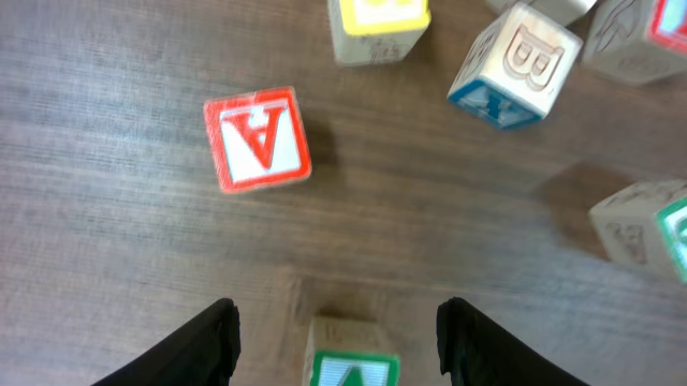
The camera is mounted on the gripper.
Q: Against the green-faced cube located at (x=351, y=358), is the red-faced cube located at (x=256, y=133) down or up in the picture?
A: up
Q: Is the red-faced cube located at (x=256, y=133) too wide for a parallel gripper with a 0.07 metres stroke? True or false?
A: false
